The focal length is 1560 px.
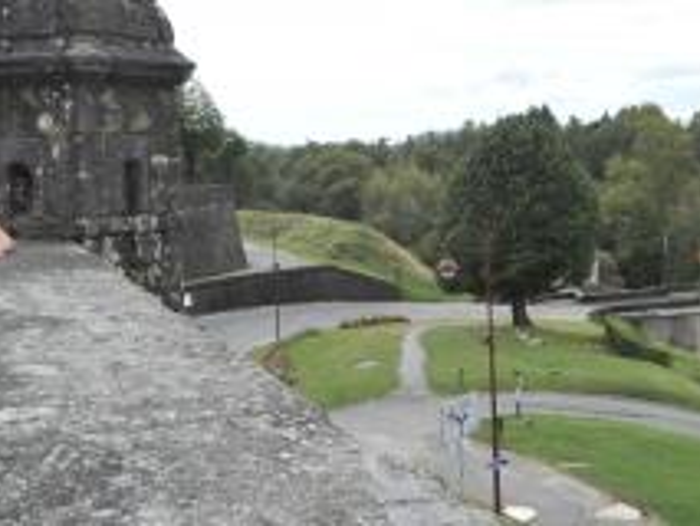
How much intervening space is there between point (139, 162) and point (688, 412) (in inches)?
1014

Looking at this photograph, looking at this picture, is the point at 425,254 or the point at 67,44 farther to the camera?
the point at 425,254

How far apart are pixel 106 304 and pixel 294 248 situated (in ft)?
211

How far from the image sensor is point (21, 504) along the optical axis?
4.31m

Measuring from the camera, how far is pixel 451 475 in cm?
2602

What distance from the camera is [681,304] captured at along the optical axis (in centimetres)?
5407

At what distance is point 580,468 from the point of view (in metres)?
26.9

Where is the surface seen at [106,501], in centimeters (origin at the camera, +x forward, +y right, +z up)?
(431, -67, -66)

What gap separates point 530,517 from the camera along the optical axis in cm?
2366

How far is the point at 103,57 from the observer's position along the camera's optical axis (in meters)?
11.1

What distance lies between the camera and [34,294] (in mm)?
8040

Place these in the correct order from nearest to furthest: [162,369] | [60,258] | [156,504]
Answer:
1. [156,504]
2. [162,369]
3. [60,258]

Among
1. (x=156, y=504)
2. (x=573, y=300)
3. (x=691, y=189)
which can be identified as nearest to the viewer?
(x=156, y=504)

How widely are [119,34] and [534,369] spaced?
27.8m

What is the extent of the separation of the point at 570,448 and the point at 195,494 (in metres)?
24.6

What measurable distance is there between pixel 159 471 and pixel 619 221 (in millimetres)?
70240

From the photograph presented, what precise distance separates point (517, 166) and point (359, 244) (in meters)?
27.1

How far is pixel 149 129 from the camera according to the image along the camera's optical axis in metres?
11.7

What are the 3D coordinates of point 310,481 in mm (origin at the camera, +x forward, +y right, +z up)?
(4594, -117, -645)

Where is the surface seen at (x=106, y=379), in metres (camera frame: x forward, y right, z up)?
(5.81, -0.91, -0.43)

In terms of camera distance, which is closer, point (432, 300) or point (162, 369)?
point (162, 369)

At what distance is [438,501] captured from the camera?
4.42 metres

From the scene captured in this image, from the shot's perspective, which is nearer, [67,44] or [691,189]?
[67,44]
